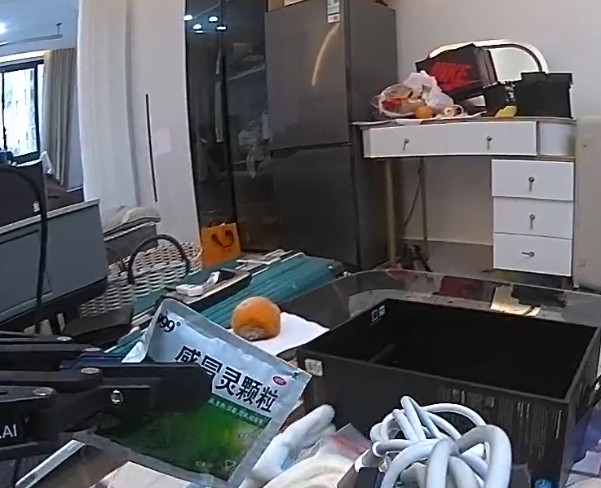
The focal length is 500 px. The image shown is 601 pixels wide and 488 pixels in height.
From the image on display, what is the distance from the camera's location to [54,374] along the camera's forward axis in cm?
16.0

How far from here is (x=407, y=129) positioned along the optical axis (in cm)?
216.3

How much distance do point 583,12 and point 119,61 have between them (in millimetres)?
3028

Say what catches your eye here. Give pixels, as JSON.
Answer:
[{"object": "white plush toy", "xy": [263, 463]}, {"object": "box", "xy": [459, 369]}]

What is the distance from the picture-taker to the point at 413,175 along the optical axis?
8.684 ft

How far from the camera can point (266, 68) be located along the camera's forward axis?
2.61 m

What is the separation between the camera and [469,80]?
221.2 centimetres

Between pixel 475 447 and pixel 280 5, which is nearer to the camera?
pixel 475 447

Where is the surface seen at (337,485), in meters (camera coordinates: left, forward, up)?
(-0.014, 0.217, -0.113)

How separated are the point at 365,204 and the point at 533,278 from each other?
2.905 ft

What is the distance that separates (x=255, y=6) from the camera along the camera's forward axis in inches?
107.71

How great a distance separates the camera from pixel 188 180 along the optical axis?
11.021 feet

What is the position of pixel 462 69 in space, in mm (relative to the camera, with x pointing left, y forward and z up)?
(-711, 2222, 866)

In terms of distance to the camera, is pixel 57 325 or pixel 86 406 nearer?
pixel 86 406

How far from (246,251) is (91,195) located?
1377 mm

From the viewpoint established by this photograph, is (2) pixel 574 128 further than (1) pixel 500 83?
No

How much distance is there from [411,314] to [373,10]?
7.885ft

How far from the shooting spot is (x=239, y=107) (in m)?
2.96
